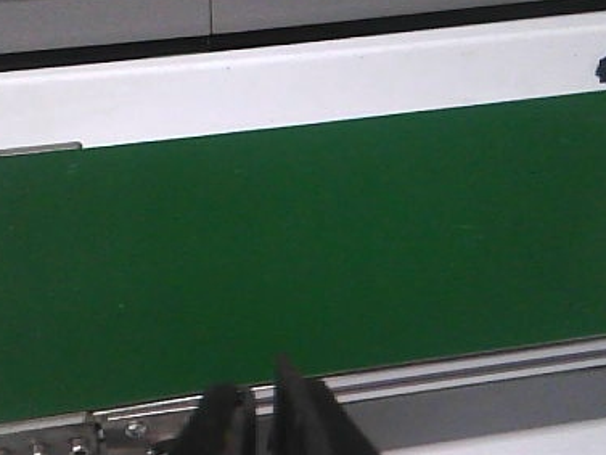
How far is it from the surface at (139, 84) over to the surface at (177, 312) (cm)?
25.7 centimeters
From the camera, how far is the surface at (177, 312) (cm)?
32.6 centimeters
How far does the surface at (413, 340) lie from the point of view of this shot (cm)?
32.2 centimeters
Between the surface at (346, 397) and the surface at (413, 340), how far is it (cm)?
3.6 centimeters
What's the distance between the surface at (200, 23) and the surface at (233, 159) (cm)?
20.0 centimeters
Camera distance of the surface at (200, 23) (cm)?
55.4 centimeters
